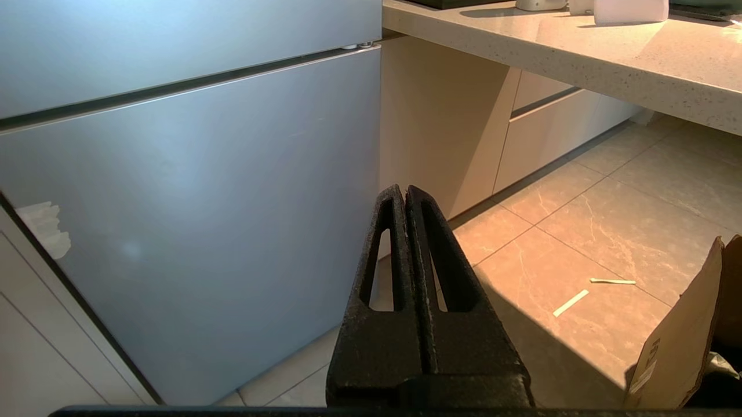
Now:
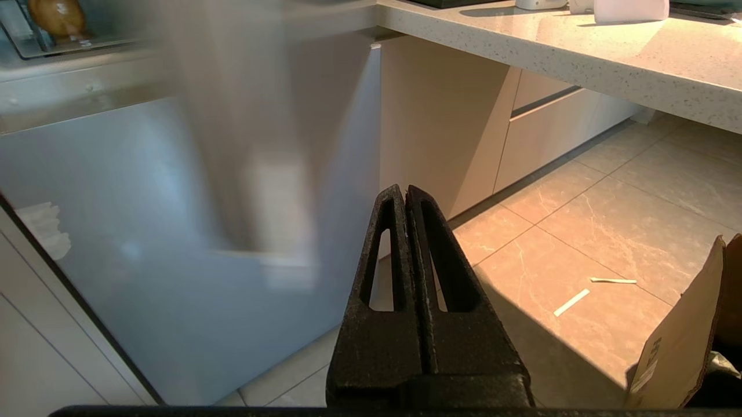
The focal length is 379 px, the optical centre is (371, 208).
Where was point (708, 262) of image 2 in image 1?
[706, 263]
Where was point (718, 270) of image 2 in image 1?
[717, 271]
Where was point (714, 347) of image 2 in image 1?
[713, 348]
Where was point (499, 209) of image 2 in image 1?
[498, 210]
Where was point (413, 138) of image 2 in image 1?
[412, 139]
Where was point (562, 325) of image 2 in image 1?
[561, 326]
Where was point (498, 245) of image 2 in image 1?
[498, 246]
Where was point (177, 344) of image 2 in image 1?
[177, 344]
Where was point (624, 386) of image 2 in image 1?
[623, 386]
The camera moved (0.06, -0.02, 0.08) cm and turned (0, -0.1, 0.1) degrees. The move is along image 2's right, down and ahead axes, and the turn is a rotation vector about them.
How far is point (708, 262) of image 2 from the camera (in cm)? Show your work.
In image 1: (706, 263)
Lens distortion: small
Without the rotation = (706, 263) rotated by (0, 0.1, -0.1) degrees = (707, 262)
Shift in x = 707 - 708 = -1 px, too small to triangulate
Depth by eye ≈ 91.4 cm
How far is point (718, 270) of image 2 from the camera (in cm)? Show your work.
In image 1: (717, 271)
Lens distortion: small
Without the rotation = (717, 271) rotated by (0, 0.1, -0.1) degrees = (718, 270)
Shift in x = 718 - 718 = 0 px, too small to triangulate
Depth by eye ≈ 84.2 cm
